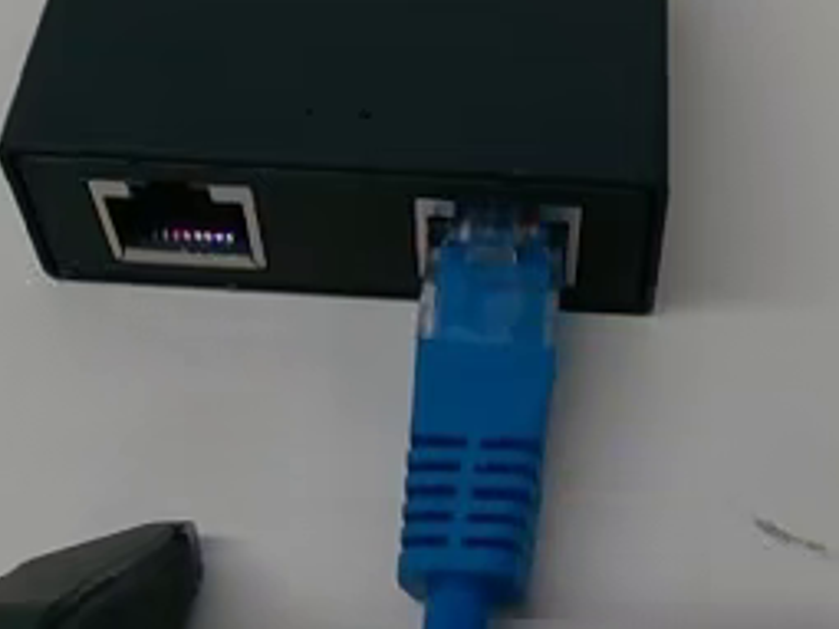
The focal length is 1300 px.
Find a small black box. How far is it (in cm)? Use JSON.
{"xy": [320, 34], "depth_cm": 10.4}
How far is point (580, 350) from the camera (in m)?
0.111
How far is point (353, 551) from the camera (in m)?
0.102
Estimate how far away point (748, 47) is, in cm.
12.8
